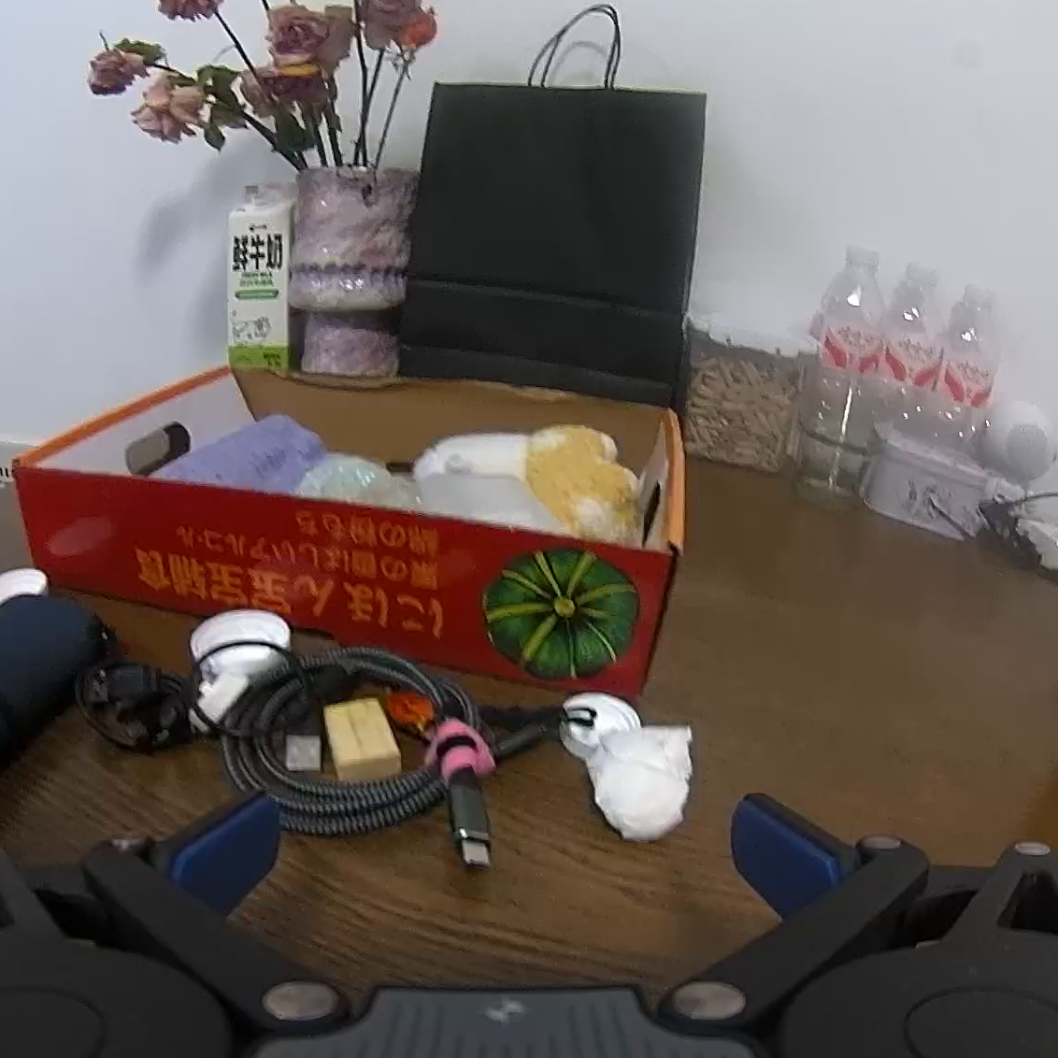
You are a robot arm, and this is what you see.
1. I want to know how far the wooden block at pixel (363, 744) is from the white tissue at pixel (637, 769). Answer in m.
0.092 m or so.
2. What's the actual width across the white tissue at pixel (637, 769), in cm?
roughly 3.2 cm
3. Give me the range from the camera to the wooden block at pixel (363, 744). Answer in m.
Roughly 0.231 m.
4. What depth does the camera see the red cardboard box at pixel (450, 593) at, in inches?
Its depth is about 10.6 in.
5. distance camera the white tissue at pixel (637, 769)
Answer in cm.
Maybe 22.0 cm.
